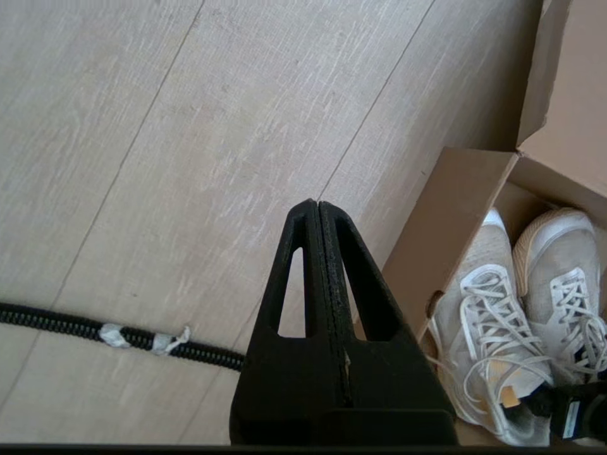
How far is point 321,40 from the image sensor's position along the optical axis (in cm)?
42.8

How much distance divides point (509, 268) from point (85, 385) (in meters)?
0.498

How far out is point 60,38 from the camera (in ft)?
1.252

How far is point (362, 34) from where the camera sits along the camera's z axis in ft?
1.426

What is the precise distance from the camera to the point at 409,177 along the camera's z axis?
0.480 metres

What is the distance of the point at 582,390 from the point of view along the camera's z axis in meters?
0.384

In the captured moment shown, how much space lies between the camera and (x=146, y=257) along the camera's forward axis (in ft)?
1.450

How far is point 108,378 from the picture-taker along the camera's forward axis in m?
0.462

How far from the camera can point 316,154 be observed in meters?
0.454

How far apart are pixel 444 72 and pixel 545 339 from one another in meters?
0.305

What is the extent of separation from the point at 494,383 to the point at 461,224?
0.543ft

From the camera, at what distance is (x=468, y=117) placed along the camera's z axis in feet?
1.569

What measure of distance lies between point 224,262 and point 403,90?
0.275 meters

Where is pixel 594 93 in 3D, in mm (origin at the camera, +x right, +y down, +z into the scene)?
(258, -119, 377)

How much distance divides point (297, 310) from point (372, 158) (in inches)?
7.56

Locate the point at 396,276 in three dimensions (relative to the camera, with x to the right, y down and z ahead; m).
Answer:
(0.103, 0.055, 0.465)

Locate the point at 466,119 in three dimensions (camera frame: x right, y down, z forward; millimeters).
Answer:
(186, -123, 478)

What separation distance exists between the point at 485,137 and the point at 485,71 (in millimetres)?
73
